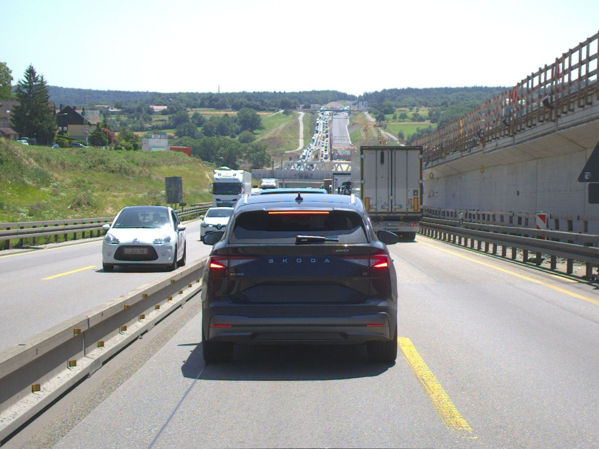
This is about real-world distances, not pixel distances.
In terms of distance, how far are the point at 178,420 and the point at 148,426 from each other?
0.31 metres

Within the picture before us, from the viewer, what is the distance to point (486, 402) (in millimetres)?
9883

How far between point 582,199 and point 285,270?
36418mm

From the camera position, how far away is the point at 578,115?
41419 mm

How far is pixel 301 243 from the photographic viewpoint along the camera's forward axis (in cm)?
1101

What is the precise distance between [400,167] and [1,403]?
45.7 meters

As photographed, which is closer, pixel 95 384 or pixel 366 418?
pixel 366 418

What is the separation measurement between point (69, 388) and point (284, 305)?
207 cm

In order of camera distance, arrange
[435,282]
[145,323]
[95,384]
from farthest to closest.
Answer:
[435,282]
[145,323]
[95,384]

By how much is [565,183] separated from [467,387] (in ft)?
131

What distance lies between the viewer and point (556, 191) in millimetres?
51226

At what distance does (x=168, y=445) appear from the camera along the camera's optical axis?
798cm

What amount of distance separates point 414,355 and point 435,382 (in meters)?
1.90

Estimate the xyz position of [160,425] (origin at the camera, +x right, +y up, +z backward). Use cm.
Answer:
(-97, -138, -890)

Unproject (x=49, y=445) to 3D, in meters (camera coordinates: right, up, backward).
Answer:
(-1.57, -1.38, -8.09)

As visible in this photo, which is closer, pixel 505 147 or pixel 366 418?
pixel 366 418

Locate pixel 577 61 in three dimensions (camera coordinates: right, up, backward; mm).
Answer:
(8777, 5108, -40283)

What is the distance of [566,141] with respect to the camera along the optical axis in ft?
150

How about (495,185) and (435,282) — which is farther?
(495,185)

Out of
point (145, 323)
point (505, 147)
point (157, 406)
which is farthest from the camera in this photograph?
point (505, 147)

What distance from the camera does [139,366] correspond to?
12051 mm

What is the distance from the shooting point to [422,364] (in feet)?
39.4

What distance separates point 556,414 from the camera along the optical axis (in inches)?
365
